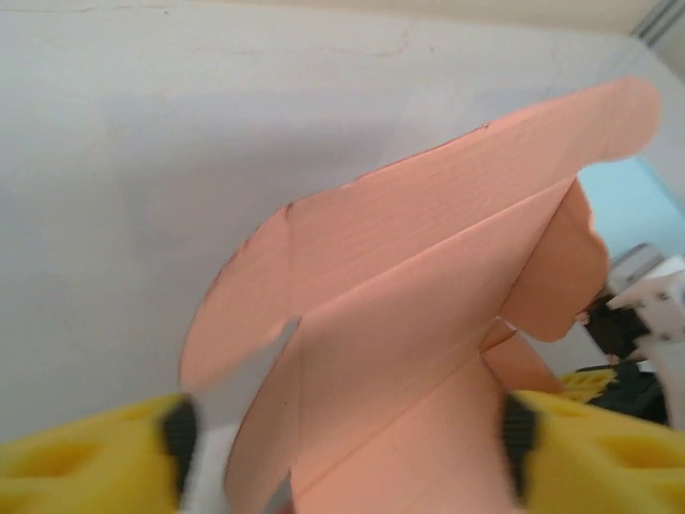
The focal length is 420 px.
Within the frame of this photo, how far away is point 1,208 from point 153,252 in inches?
3.41

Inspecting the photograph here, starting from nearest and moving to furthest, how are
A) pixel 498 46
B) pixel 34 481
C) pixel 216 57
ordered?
pixel 34 481
pixel 216 57
pixel 498 46

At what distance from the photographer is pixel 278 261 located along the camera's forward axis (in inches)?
3.74

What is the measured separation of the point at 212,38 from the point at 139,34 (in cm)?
5.8

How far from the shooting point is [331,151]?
337 mm

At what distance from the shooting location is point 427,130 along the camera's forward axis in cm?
38.7

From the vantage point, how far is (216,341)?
0.10 m

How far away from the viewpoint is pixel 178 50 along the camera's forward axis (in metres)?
0.35

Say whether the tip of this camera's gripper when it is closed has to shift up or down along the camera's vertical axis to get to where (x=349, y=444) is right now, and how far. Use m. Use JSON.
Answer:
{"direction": "down", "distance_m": 0.062}

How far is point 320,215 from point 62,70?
0.31 meters

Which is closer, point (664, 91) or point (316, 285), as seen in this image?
point (316, 285)

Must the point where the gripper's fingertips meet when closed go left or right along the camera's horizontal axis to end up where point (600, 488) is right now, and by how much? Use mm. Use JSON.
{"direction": "right", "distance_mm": 35}

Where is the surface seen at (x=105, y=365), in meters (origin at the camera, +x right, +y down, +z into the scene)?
(-0.121, 0.056, 0.213)

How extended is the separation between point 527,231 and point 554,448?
0.402 ft

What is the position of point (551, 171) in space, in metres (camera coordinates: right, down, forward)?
(0.075, -0.030, 0.150)

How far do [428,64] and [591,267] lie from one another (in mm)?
334

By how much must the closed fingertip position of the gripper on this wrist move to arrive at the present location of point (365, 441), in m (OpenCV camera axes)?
(0.011, 0.065, 0.132)

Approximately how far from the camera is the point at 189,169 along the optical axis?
0.29 m

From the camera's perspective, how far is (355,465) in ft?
0.72

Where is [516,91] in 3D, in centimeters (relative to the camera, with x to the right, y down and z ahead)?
(19.4, -18.5, 46.8)

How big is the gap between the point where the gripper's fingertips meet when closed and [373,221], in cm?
4.6

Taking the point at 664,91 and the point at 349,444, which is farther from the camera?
the point at 664,91

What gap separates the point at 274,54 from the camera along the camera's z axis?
37.9 cm

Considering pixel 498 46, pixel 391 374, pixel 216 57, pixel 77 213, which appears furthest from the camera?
pixel 498 46

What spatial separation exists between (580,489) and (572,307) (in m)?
0.15

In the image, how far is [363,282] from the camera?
122mm

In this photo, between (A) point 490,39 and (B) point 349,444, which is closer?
(B) point 349,444
